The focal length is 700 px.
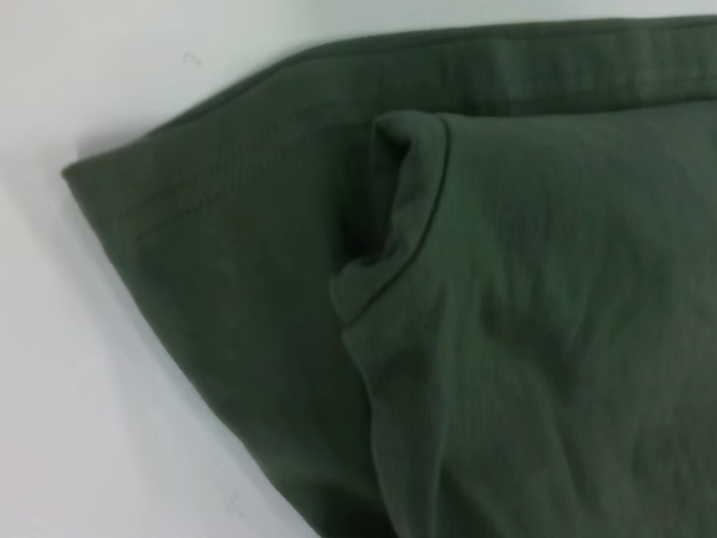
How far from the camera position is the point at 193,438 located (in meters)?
0.173

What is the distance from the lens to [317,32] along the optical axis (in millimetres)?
198

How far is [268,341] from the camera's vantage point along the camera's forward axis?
183 millimetres

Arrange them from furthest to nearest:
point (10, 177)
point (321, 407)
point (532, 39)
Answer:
point (532, 39) → point (321, 407) → point (10, 177)

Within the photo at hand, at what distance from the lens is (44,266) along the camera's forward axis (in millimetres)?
159

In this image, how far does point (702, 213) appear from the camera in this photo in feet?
0.731

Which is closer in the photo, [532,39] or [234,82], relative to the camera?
[234,82]

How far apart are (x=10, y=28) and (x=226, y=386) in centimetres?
9.8

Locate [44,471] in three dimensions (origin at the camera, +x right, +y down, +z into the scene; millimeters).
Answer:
(-70, 45, 157)

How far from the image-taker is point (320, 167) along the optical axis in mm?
191

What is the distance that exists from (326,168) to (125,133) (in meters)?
0.052

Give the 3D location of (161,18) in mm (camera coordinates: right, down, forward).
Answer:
(-49, -63, 177)

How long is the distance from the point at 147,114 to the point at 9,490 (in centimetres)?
9.2

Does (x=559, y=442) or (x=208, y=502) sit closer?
(x=208, y=502)

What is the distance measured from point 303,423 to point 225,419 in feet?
0.069

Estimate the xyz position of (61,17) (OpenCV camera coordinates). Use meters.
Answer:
(-0.070, -0.059, 0.166)

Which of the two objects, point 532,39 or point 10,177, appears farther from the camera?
point 532,39

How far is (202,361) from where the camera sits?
0.175 metres

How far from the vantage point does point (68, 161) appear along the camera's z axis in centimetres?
16.5

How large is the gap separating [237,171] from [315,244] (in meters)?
0.028

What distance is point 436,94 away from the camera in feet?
0.693

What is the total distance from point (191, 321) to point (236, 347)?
0.013 metres

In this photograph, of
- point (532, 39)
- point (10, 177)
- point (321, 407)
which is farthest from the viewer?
point (532, 39)
